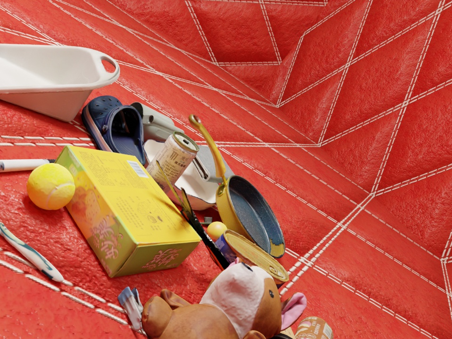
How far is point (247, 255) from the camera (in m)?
0.771
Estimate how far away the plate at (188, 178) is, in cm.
94.0
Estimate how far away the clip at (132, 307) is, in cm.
53.7
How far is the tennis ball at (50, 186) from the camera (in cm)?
60.3
